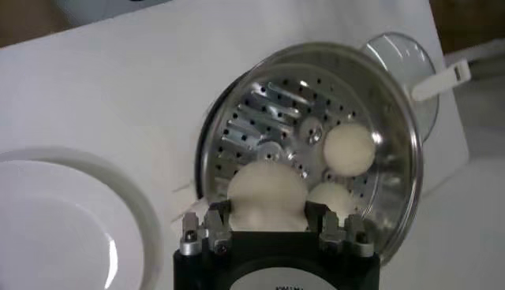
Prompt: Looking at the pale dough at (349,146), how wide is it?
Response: roughly 0.068 m

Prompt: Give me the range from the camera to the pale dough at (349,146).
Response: The camera is 0.349 m from the pale dough at (349,146).

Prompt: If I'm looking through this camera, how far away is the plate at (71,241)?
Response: That's 0.396 m.

